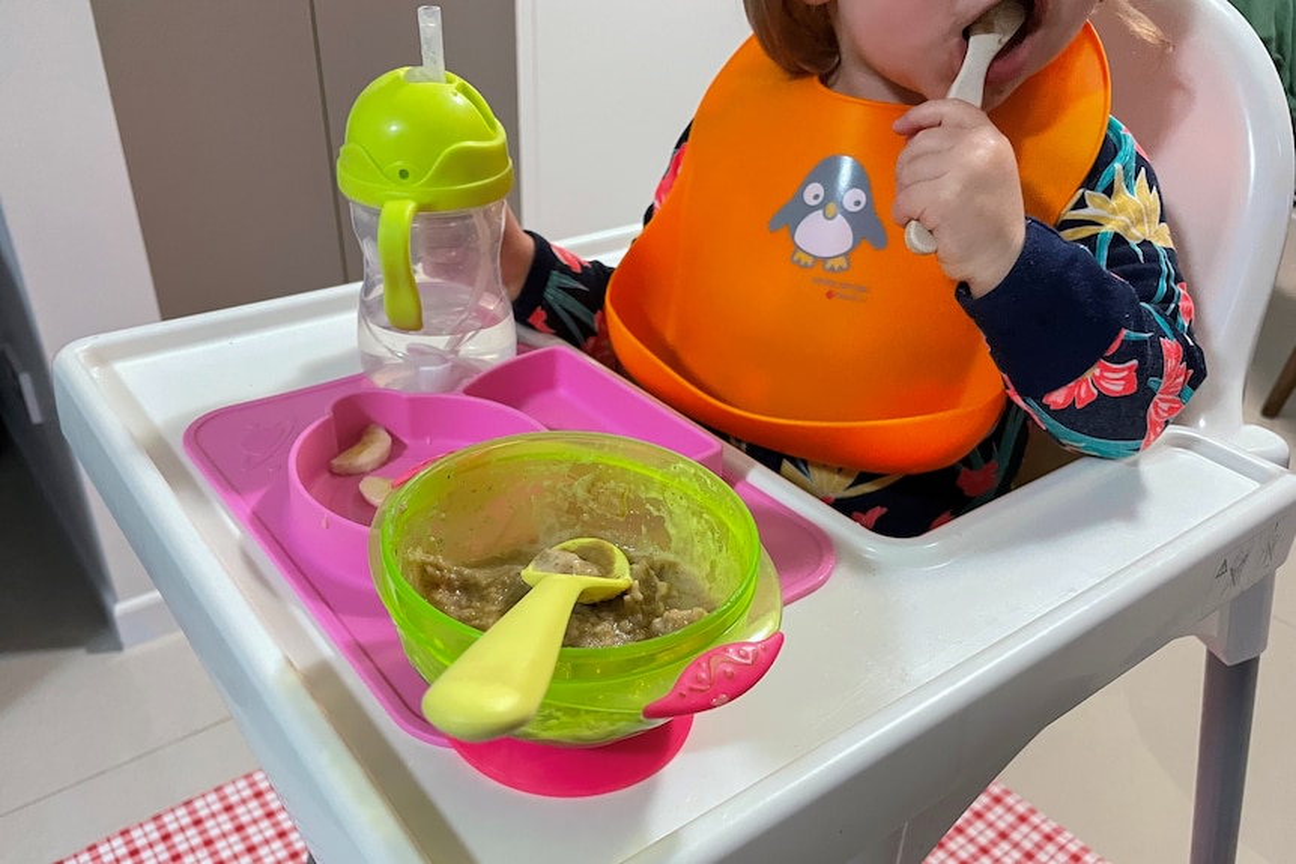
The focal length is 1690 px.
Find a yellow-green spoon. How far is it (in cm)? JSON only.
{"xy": [523, 643], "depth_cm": 53.9}
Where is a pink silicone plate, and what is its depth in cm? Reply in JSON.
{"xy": [429, 427], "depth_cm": 77.6}
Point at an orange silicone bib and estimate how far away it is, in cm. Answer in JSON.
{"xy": [829, 268], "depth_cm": 81.9}
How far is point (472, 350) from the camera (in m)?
0.844
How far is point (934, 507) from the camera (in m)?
0.848
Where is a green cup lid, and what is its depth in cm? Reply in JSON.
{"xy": [423, 145], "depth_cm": 71.8}
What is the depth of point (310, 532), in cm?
68.1
